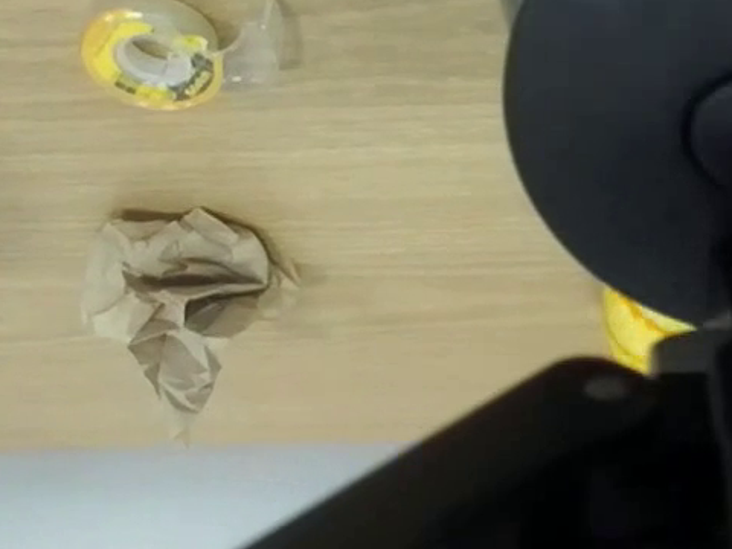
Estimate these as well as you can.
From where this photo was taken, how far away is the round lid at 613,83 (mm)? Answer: Roughly 147 mm from the viewpoint.
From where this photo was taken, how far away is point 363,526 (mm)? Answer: Roughly 101 mm from the viewpoint.
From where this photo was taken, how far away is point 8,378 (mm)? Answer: Roughly 783 mm from the viewpoint.
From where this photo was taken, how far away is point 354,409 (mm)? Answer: Roughly 758 mm from the viewpoint.
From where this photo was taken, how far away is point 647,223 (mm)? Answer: Roughly 161 mm from the viewpoint.
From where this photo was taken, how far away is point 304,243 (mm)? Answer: Roughly 600 mm from the viewpoint.
